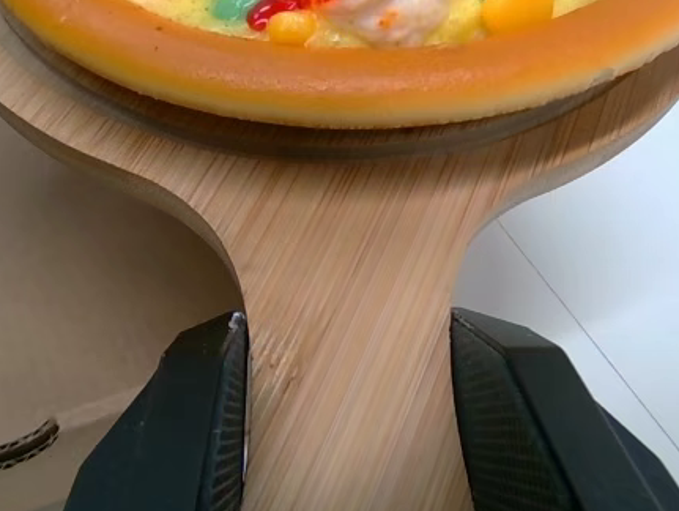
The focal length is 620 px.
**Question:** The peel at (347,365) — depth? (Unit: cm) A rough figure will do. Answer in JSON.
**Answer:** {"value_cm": 9}

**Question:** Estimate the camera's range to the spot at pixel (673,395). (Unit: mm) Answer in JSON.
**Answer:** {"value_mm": 235}

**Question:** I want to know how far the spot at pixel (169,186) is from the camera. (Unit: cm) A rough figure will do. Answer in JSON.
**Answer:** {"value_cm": 11}

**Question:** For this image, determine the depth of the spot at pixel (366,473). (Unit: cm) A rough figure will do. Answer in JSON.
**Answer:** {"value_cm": 8}

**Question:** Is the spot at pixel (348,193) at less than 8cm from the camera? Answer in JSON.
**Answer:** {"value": false}

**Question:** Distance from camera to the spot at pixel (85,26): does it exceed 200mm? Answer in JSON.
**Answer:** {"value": false}

